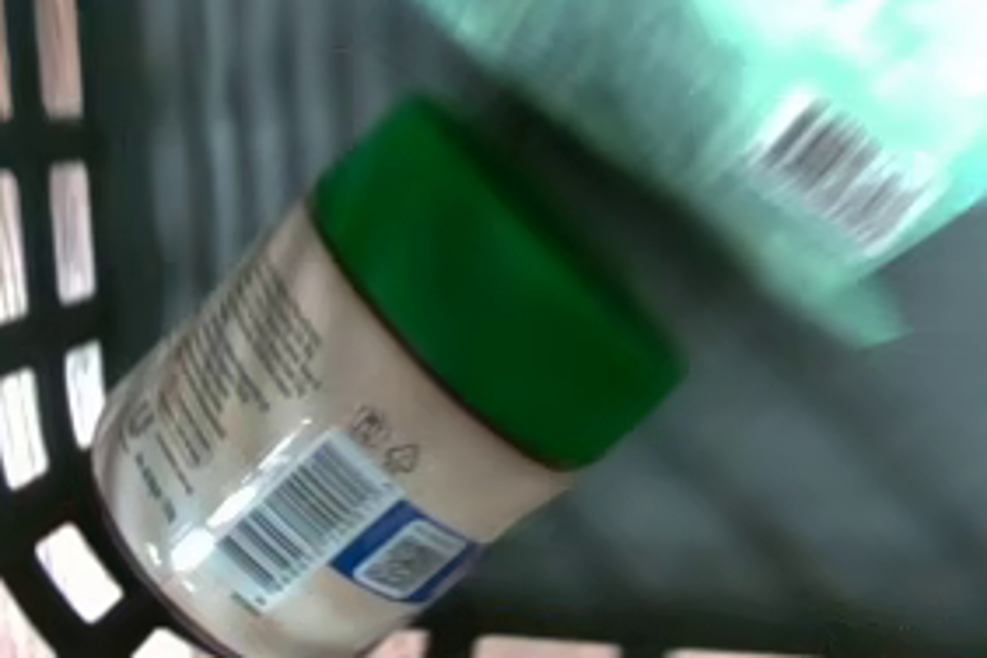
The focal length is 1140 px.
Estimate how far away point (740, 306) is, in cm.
21.8
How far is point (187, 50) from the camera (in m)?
0.231
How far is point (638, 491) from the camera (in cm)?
22.8
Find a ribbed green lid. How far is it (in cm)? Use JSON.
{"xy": [537, 337], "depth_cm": 16.9}
